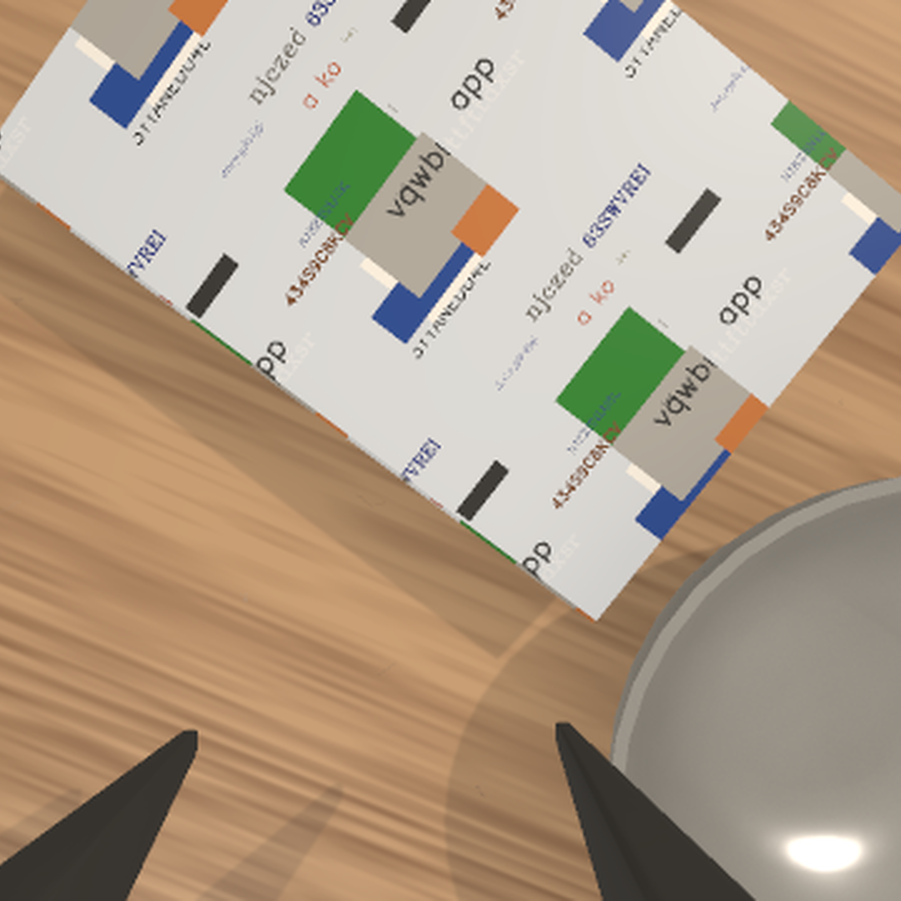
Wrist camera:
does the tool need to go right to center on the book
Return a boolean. True
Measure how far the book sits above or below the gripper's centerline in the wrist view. In the tool frame, the up-or-down offset from the tool line to the book is 9.8 cm up.
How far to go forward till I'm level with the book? The book lies ahead of the gripper tips, along the gripper axis, by 4.0 cm.
